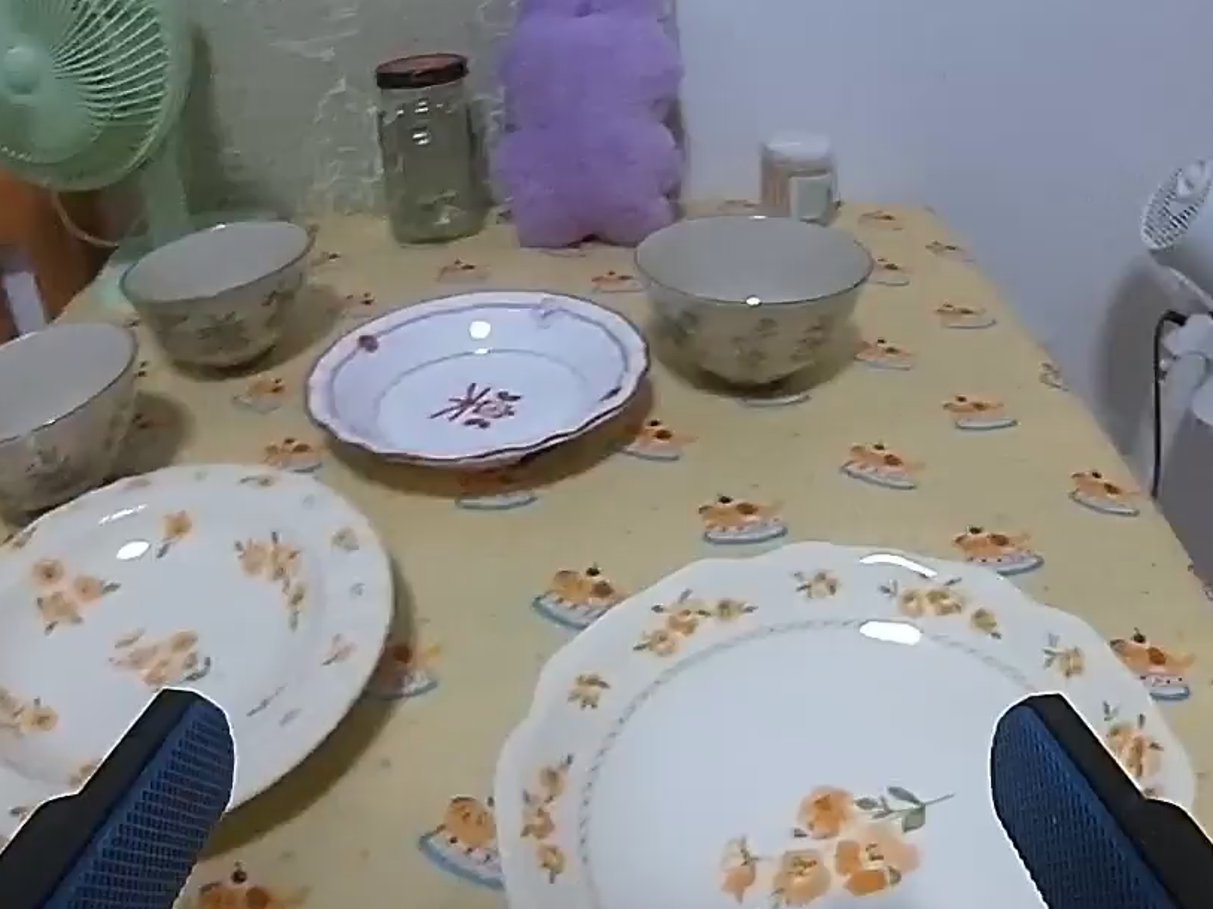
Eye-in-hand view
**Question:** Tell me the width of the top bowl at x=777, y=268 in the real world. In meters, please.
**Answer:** Best guess: 0.101 meters.

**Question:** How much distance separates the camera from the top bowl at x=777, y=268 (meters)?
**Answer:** Around 0.521 meters.

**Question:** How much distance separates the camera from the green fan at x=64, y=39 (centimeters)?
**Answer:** It's about 47.7 centimeters away.

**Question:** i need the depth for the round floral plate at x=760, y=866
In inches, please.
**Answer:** Maybe 10.0 inches.

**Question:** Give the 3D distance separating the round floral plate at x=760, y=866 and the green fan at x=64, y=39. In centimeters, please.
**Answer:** About 59.7 centimeters, straight-line.

